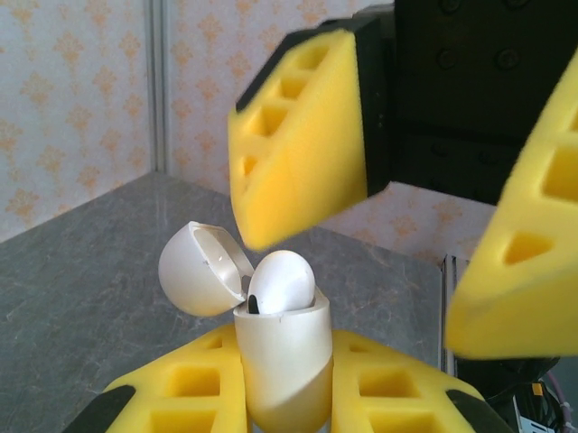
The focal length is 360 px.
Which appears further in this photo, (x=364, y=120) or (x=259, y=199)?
(x=364, y=120)

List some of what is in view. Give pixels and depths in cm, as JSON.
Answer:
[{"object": "white earbud", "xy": [284, 281], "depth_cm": 7.6}, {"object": "white charging case", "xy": [287, 361], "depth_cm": 6.9}]

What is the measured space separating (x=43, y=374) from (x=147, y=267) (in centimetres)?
21.1

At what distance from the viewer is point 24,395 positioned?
1.250ft

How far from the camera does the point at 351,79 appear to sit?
103 millimetres

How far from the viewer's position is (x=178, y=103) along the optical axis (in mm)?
842

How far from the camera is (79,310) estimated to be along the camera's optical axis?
0.487 meters

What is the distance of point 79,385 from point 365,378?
44.2cm

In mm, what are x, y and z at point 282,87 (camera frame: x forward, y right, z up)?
(101, -1, 37)

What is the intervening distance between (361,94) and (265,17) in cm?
67.7

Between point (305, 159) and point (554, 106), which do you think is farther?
point (305, 159)

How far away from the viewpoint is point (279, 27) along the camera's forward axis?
68.5 cm

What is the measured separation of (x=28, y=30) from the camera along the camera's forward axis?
55.2cm

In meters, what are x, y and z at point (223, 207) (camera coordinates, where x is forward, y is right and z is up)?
(0.786, -0.135, 0.023)

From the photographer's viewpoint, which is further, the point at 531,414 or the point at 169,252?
the point at 531,414

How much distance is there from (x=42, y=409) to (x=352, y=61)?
45.8 cm

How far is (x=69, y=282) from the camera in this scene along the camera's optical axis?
52.9 cm

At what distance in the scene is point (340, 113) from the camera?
10.2 cm
